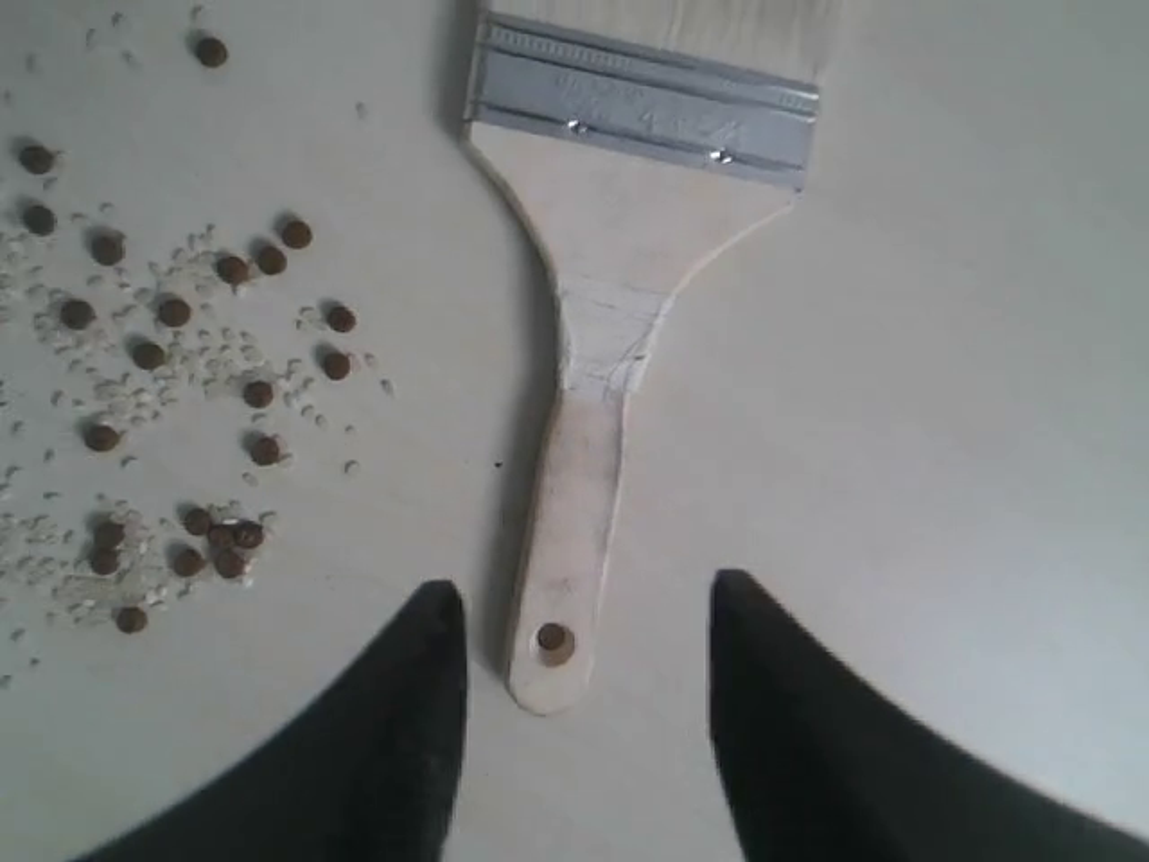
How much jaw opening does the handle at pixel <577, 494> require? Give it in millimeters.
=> Looks like 25 millimeters.
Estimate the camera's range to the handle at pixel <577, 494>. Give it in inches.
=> Approximately 10 inches.
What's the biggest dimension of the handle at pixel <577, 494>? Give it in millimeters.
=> around 99 millimeters
